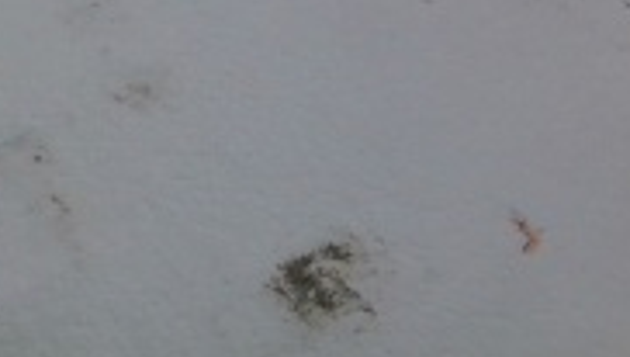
In camera coordinates, pixel (617, 12) has a depth of 0.265 m.
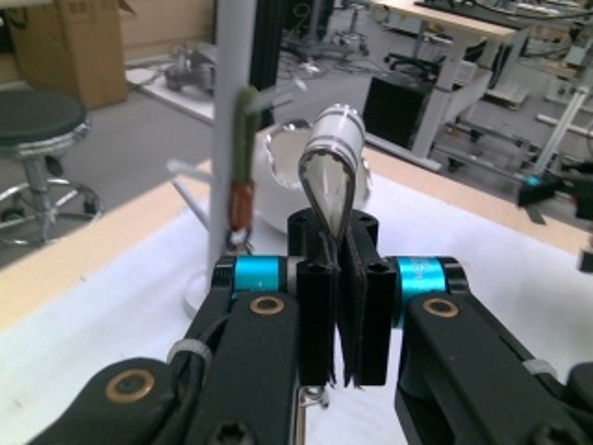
In camera coordinates, pixel (39, 88) has a depth of 2.109 m.
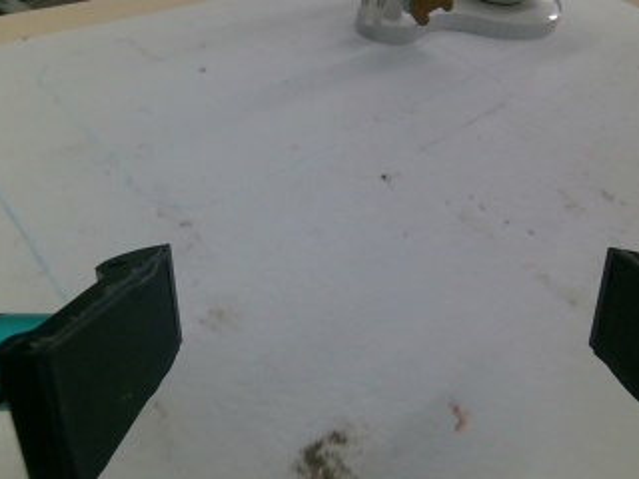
In camera coordinates, pixel (368, 98) has a depth of 0.309 m.
